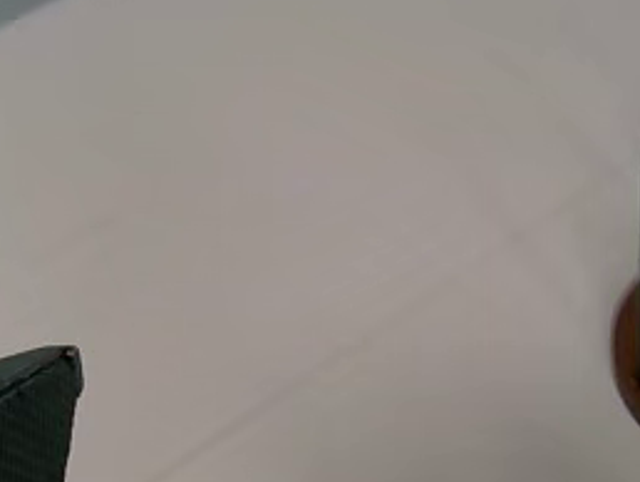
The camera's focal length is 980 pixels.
### Check if the spot at pixel (343, 408) is closer to camera than the spot at pixel (35, 426).
A. No
B. Yes
A

### Find the depth of the spot at pixel (559, 329).
A. 13.6 in
B. 5.9 in
C. 9.0 in
D. 3.9 in
A

### I'd like the distance from the camera to the spot at pixel (455, 344).
A. 5.6 in
B. 8.8 in
C. 13.9 in
C

### I'd like the distance from the camera to the spot at pixel (551, 393).
A. 12.9 in
B. 8.5 in
A

### Could you estimate how far the spot at pixel (447, 294) is from the camera?
A. 14.5 in
B. 8.0 in
C. 26.4 in
D. 47.8 in
A

